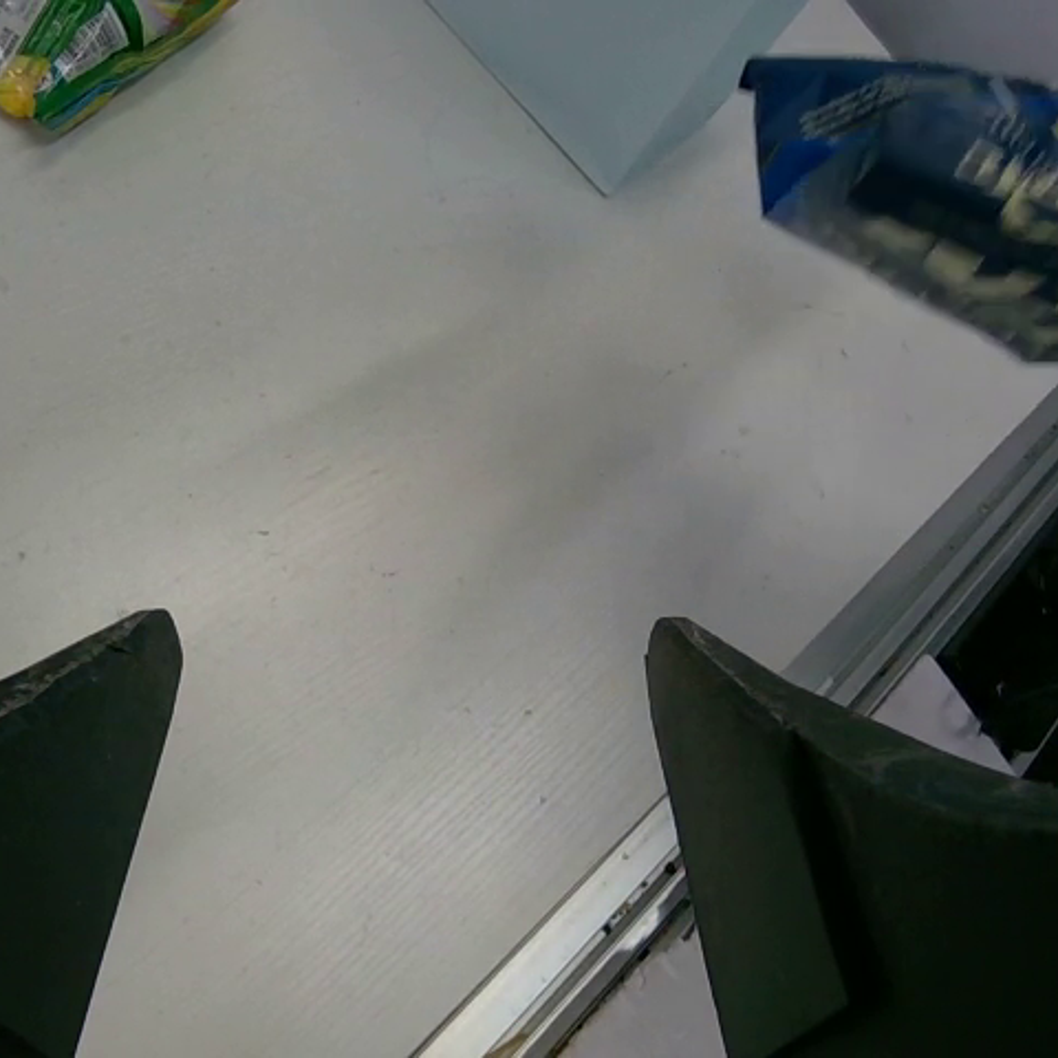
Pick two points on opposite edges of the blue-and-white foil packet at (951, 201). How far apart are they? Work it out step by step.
Physical span ≈ 6.5 cm
Endpoints: (947, 310), (956, 68)
Span in pixels = √((956 - 947)² + (310 - 68)²) = 242 px
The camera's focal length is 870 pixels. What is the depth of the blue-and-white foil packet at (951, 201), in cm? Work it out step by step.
Depth = focal length · physical span / span in pixels = 870 · 6.5 / 242 = 23.4 cm
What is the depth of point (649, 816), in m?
0.389
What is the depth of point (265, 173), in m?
0.419
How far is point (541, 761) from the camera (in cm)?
37.9
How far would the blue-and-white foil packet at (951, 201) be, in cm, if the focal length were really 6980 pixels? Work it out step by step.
Depth = focal length · physical span / span in pixels = 6980 · 6.5 / 242 = 187.5 cm
